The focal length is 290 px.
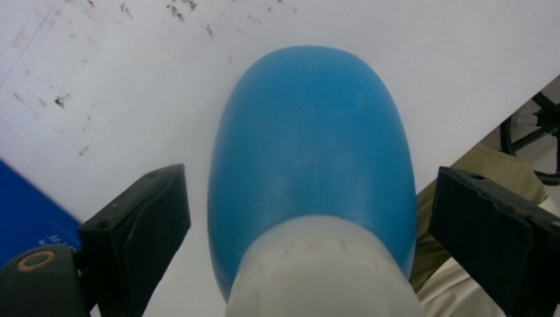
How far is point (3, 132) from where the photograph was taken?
232 mm

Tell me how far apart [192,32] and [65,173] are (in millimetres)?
160

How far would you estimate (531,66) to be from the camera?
20.9cm

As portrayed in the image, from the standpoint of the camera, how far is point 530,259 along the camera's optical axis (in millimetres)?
63

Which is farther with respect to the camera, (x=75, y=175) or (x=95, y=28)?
(x=75, y=175)

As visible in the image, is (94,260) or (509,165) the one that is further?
(509,165)

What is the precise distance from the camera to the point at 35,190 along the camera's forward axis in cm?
23.9

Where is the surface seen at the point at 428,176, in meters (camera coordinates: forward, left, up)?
(0.233, -0.121, -0.014)

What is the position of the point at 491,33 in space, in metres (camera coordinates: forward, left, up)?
(0.203, -0.151, 0.090)

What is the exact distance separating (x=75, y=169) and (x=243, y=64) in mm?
166

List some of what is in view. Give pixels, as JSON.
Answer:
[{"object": "bottle", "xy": [311, 159]}]

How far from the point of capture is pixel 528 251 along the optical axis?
0.206ft

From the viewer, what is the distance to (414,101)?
217mm

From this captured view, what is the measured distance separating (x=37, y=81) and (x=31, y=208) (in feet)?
0.33

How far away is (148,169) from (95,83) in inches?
3.02

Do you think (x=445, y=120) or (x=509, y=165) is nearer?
(x=445, y=120)

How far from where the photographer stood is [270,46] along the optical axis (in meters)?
0.21

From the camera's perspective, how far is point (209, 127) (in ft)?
0.74
